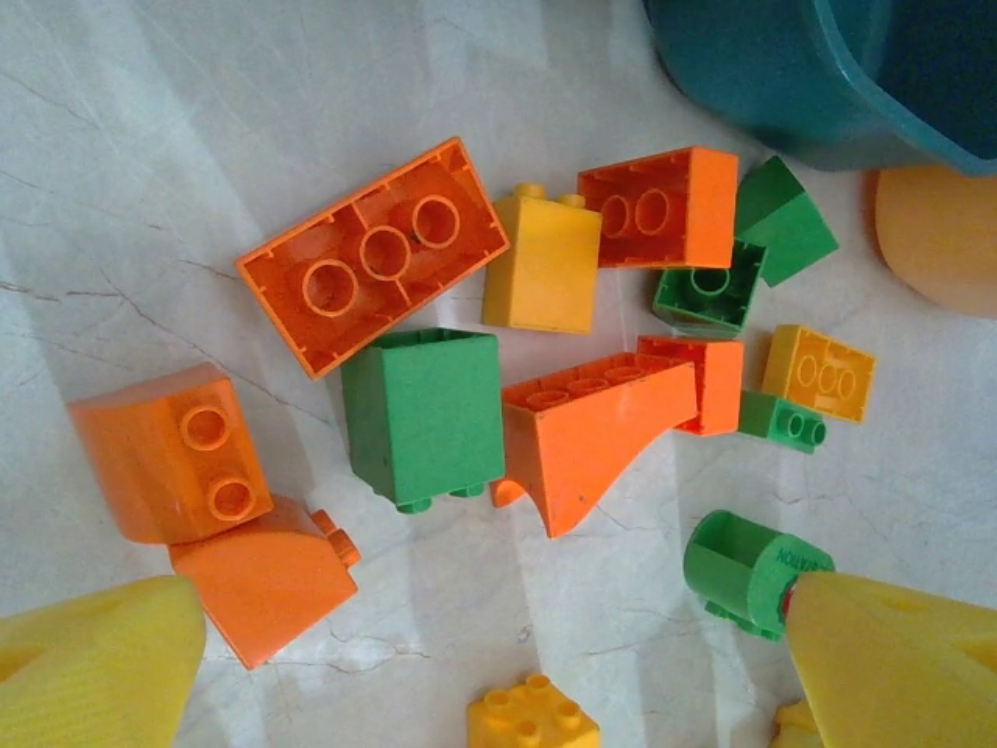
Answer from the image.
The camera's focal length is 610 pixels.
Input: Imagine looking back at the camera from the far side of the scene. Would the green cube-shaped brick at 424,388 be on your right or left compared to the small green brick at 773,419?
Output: Right
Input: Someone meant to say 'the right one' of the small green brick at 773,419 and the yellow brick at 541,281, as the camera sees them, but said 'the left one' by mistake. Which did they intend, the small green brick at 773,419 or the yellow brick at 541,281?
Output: The small green brick
